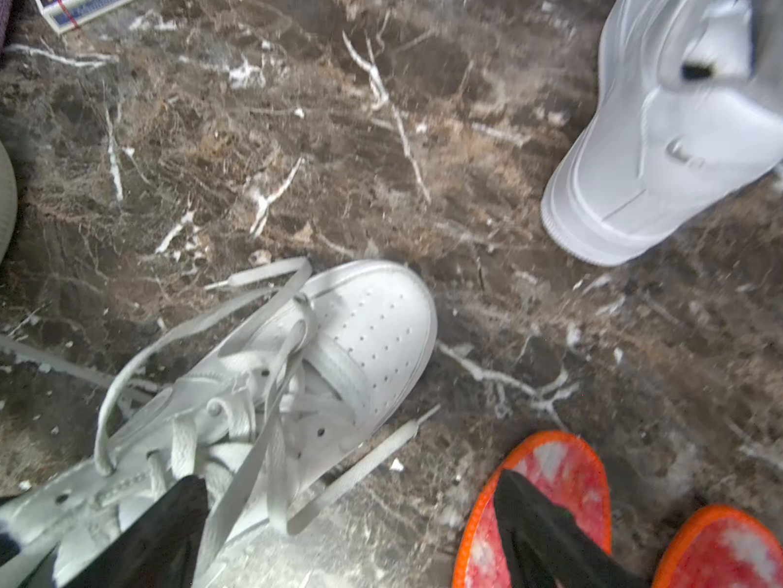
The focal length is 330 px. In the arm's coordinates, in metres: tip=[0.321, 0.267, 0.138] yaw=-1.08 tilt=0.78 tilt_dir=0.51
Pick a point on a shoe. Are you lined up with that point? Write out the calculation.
Shoe: pixel (632, 168)
Where the gripper would land if lowered straight down: (350, 459)
Gap right in the picture ≈ 0.147 m
Gap up in the picture ≈ 0.135 m
Picture right, in the arm's axes = (cos(yaw), sin(yaw)) = (cos(-1.08), sin(-1.08)) = (0.471, -0.882)
Picture up, in the arm's axes = (-sin(yaw), cos(yaw)) = (0.882, 0.471)
Move = gap right · picture right + gap up · picture up = 0.147 · (0.471, -0.882) + 0.135 · (0.882, 0.471) = (0.188, -0.066) m
Goal = tip + move = (0.321, 0.267) + (0.188, -0.066) = (0.509, 0.201) m
Distance to move = √(0.188² + (-0.066)²) = 0.199 m
Lined up (within 0.02 m)? 0.199 ≥ 0.02, so no
